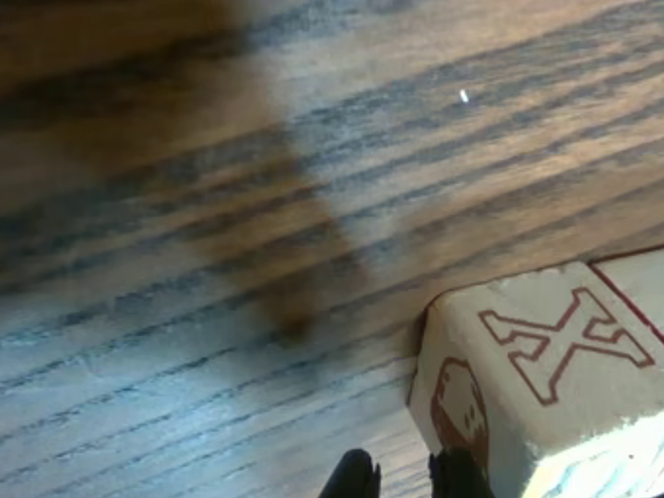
Q: How wide is the pale block at <590, 411>, so I know how far to open the claw, in mm? No need to be exact.
A: 44 mm
